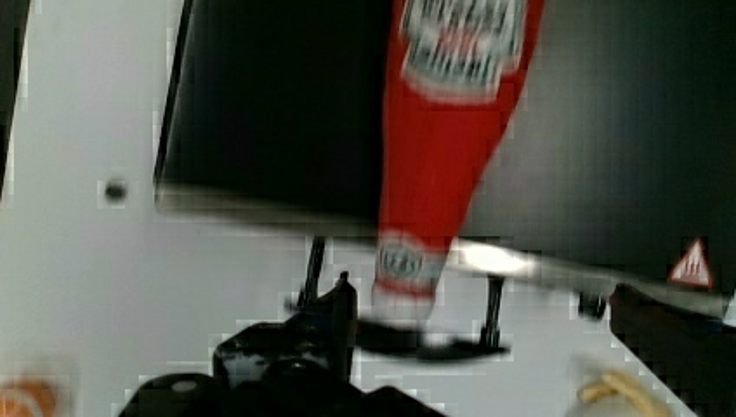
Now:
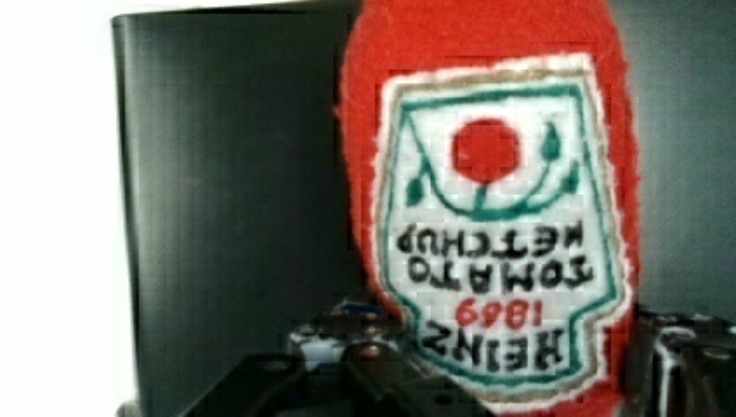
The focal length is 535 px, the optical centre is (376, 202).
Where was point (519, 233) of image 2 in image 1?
out of view
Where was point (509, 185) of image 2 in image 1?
out of view
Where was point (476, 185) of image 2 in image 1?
out of view
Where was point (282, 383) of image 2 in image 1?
on the gripper
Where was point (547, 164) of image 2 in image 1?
out of view
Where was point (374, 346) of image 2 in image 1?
on the gripper
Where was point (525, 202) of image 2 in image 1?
out of view
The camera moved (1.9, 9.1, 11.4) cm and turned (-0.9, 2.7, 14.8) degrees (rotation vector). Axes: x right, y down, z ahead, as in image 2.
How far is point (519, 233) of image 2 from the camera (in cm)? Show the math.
In image 1: out of view, so can't triangulate
Depth by eye ≈ 12.1 cm
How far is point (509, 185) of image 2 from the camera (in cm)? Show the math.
In image 1: out of view, so can't triangulate
Depth by eye ≈ 12.0 cm
